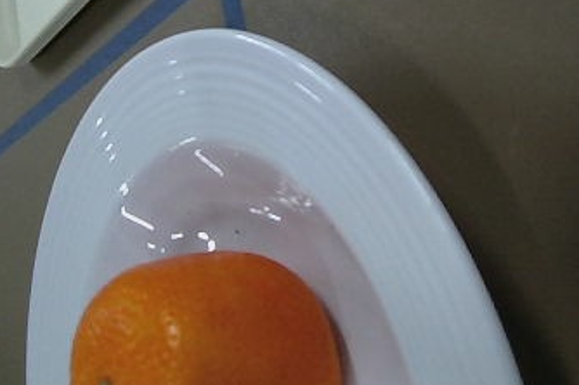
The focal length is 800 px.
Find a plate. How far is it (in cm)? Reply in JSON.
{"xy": [221, 143], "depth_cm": 21.4}
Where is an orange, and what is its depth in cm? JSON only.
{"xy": [208, 366], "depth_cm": 17.9}
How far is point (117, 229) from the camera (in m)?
0.263
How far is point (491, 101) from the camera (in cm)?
18.2
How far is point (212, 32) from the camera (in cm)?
20.7
